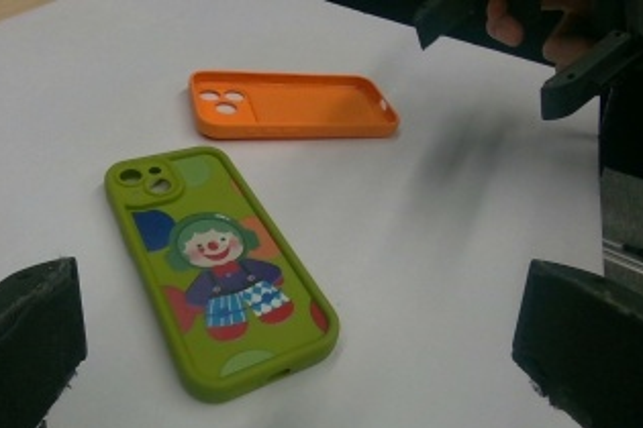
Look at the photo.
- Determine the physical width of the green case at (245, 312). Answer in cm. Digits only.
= 7.4
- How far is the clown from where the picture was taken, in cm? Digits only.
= 21.1
